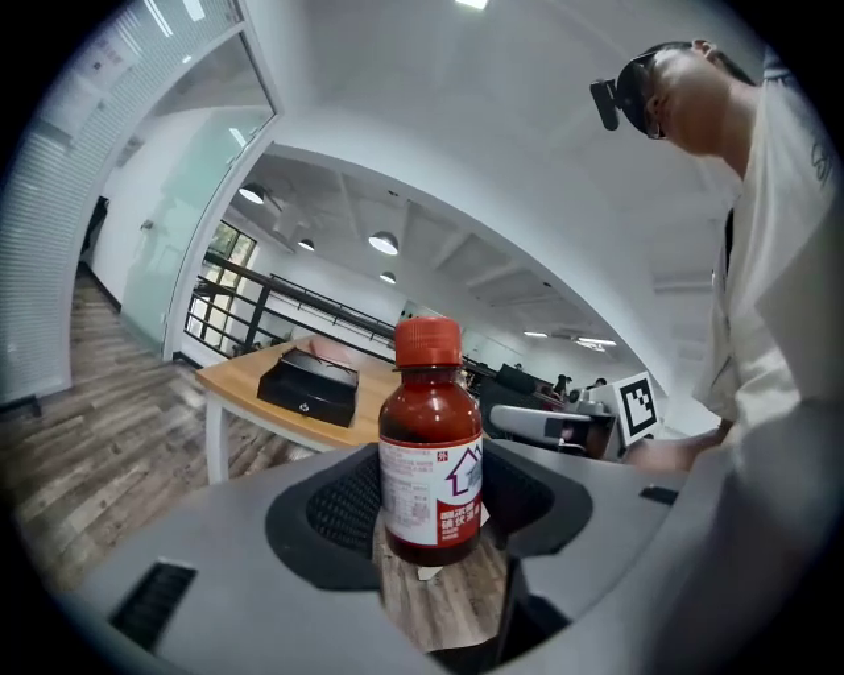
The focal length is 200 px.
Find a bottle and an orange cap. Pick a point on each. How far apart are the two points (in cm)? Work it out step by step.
Bottle: at (429, 422), depth: about 8.3 cm
Orange cap: at (426, 340), depth: about 9.3 cm
Gap across the image: about 3.6 cm
Depth gap = 9.3 - 8.3 = 1.0 cm
Distance = sqrt(gap across the image^2 + depth gap^2) = sqrt(3.6^2 + 1.0^2) = 3.7 cm
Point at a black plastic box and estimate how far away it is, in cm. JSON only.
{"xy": [309, 385], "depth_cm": 51.3}
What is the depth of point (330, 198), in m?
4.17
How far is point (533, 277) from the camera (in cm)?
427.1
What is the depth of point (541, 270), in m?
1.78
